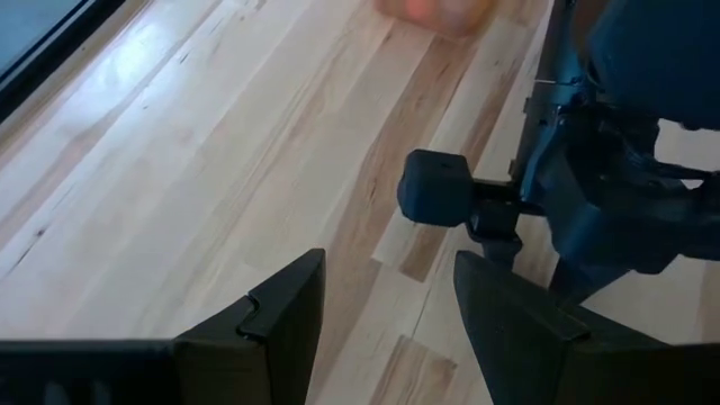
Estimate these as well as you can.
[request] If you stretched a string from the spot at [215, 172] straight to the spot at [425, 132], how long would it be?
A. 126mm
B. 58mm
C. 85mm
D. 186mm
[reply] D
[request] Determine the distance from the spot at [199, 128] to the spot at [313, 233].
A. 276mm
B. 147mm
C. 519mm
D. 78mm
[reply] B
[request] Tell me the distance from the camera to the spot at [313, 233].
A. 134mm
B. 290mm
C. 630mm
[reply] B
